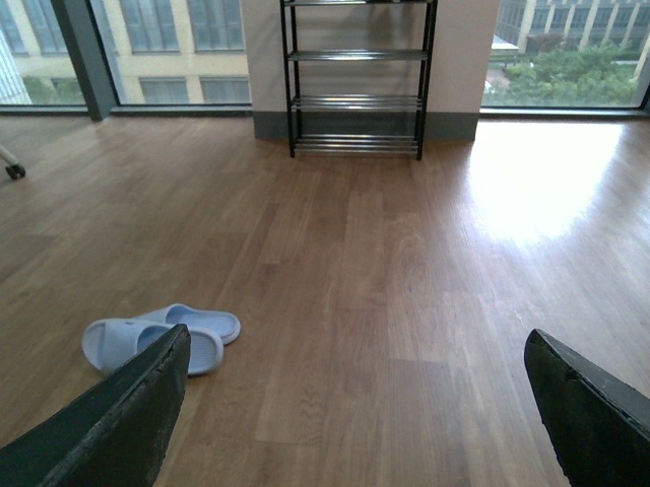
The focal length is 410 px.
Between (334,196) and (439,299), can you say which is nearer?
(439,299)

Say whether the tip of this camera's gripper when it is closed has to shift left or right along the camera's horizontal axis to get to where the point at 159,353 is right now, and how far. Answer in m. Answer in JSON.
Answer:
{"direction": "left", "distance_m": 0.043}

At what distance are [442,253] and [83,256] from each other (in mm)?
899

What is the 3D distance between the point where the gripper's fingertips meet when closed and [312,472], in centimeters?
54.4

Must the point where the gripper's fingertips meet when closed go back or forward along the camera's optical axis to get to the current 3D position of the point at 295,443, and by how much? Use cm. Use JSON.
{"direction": "forward", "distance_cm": 49.5}

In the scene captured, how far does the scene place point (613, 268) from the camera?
952 millimetres

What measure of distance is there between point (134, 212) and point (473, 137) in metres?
1.307

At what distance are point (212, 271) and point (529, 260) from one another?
764 mm

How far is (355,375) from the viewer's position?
0.696m

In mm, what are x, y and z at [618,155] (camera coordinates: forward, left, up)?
(1578, -1153, 365)

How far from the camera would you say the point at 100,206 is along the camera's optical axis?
1234 millimetres

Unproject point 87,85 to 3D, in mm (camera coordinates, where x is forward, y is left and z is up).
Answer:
(1846, 1094, 750)

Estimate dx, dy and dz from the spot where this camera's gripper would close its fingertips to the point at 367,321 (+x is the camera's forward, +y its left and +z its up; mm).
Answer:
(709, -76, -123)

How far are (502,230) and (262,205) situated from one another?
0.694 metres

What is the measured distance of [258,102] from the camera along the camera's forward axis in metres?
1.620

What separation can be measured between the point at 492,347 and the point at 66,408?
0.781m

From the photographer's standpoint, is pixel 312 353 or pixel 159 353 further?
pixel 312 353

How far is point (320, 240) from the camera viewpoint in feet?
3.498

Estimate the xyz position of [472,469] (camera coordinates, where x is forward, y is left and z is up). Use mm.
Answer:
(562, -207, -310)

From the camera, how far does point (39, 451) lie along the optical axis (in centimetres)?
6.0

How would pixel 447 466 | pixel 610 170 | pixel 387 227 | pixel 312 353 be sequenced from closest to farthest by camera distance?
1. pixel 447 466
2. pixel 312 353
3. pixel 387 227
4. pixel 610 170

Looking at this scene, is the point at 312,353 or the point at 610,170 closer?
the point at 312,353

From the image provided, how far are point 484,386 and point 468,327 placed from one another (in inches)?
5.54

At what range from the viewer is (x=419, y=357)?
0.728 metres

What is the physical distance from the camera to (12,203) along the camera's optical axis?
124.0 cm

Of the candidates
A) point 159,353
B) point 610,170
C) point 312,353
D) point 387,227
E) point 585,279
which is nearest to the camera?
point 159,353

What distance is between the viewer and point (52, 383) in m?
0.689
